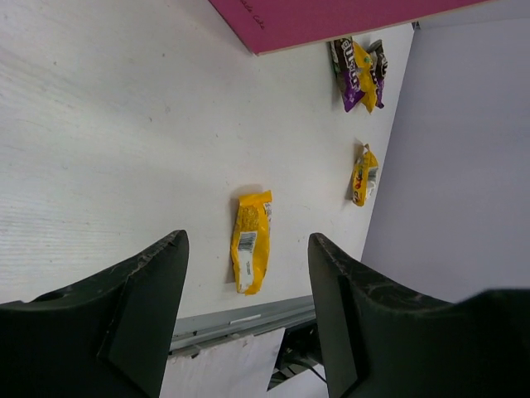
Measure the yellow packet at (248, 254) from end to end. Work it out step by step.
Real span ≈ 12.4 cm
Edge pixels: (247, 294), (252, 194)
Span in pixels = sqrt((252 - 247)^2 + (294 - 194)^2) = 100 px
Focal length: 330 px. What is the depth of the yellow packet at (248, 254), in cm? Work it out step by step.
Distance = focal length * real span / span in pixels = 330 * 12.4 / 100 = 40.9 cm
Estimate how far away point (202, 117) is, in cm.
32.2
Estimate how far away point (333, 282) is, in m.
0.097
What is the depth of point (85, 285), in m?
0.085
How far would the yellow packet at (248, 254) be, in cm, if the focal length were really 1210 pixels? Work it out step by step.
Distance = focal length * real span / span in pixels = 1210 * 12.4 / 100 = 150.0 cm
